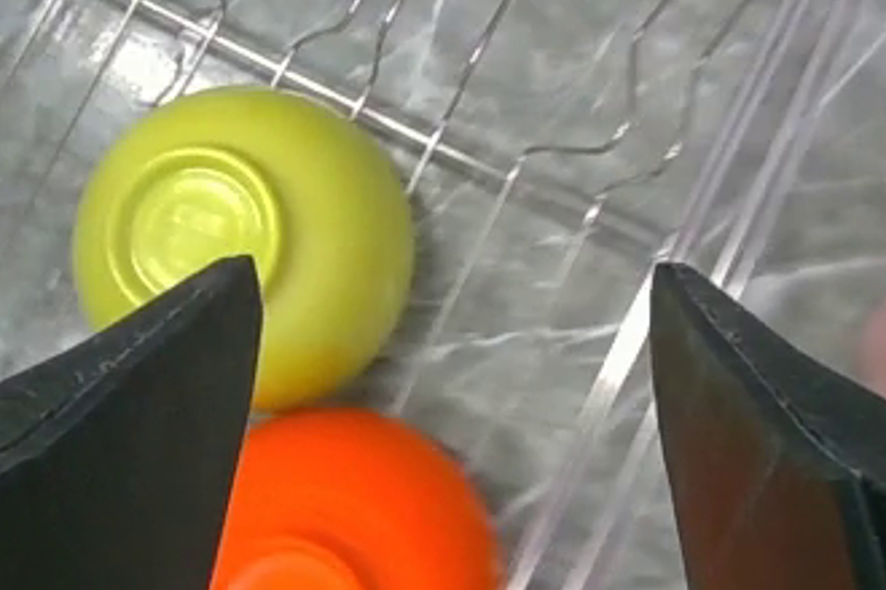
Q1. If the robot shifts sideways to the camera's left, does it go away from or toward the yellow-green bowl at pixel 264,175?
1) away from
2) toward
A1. 2

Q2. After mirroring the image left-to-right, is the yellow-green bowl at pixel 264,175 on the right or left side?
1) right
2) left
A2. 1

